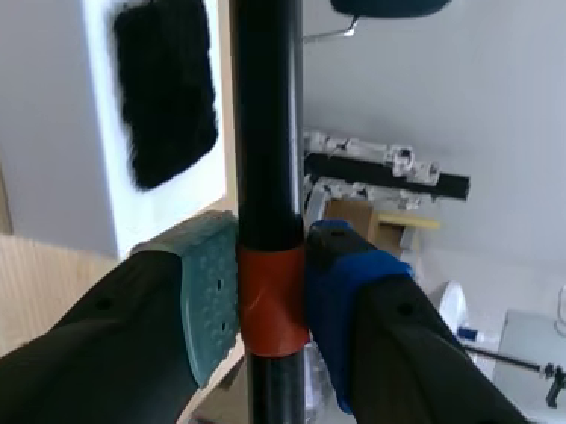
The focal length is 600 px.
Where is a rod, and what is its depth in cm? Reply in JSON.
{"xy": [264, 44], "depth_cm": 10.5}
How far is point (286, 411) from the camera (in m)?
0.126
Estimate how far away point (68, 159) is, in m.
0.298
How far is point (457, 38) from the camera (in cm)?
165.5
